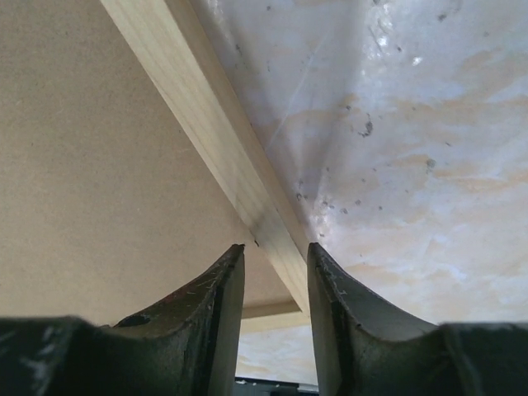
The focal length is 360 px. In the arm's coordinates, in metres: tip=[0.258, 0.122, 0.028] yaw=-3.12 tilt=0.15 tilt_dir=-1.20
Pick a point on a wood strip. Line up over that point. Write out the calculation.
Wood strip: at (159, 26)
Going straight down, the gripper lands at: (275, 247)
Offset right in the image ≈ -0.028 m
Offset up in the image ≈ 0.087 m
Image right, in the arm's axes = (cos(yaw), sin(yaw)) = (cos(-3.12), sin(-3.12)) = (-1.000, -0.022)
Image up, in the arm's axes = (-sin(yaw), cos(yaw)) = (0.022, -1.000)
Move = offset right * image right + offset up * image up = -0.028 * (-1.000, -0.022) + 0.087 * (0.022, -1.000) = (0.030, -0.086) m
Target = tip + move = (0.258, 0.122) + (0.030, -0.086) = (0.288, 0.036) m
Length of the move = sqrt(0.030^2 + (-0.086)^2) = 0.091 m
Already lined up (within 0.02 m)? 0.091 >= 0.02, so no
